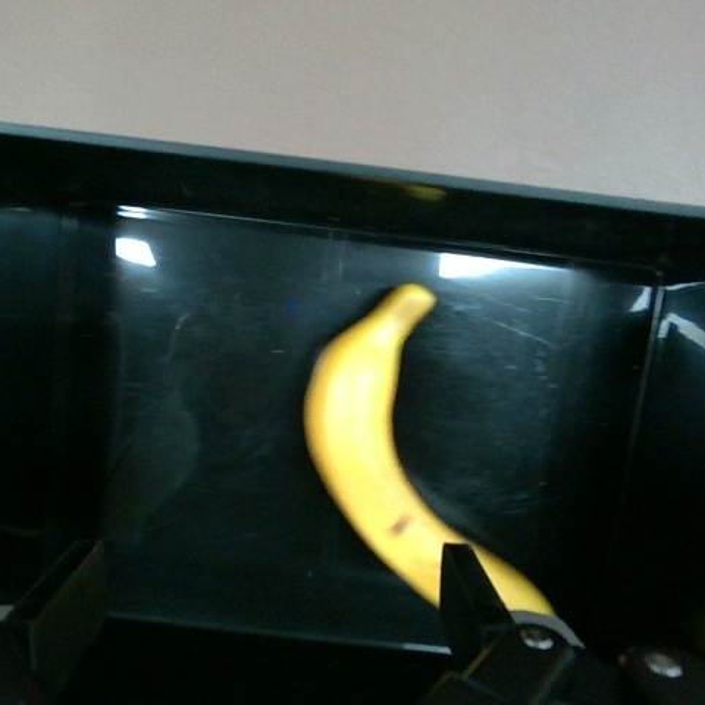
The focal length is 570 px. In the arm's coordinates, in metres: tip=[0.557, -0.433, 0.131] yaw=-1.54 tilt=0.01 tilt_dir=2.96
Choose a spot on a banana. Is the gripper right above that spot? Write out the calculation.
Banana: at (351, 389)
Spot straight below the gripper: (289, 454)
Error right in the picture: about 0.030 m
Error up in the picture: about 0.038 m
Picture right, in the arm's axes = (cos(yaw), sin(yaw)) = (cos(-1.54), sin(-1.54)) = (0.031, -1.000)
Picture up, in the arm's axes = (-sin(yaw), cos(yaw)) = (1.000, 0.031)
Move = error right * picture right + error up * picture up = 0.030 * (0.031, -1.000) + 0.038 * (1.000, 0.031) = (0.039, -0.029) m
Target = tip + move = (0.557, -0.433) + (0.039, -0.029) = (0.596, -0.462) m
Length of the move = sqrt(0.039^2 + (-0.029)^2) = 0.049 m
Lined up (within 0.02 m)? 0.049 >= 0.02, so no
